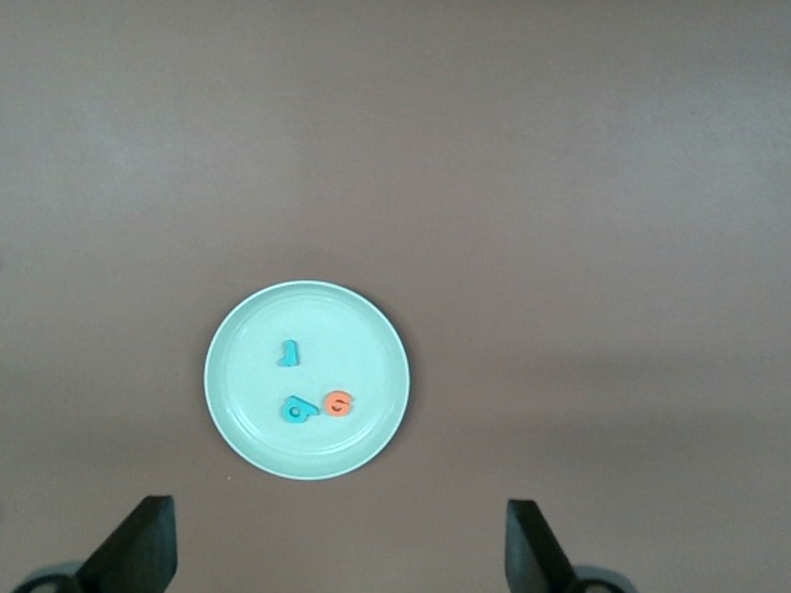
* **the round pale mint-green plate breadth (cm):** 19.8
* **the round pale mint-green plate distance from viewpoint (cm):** 56.2
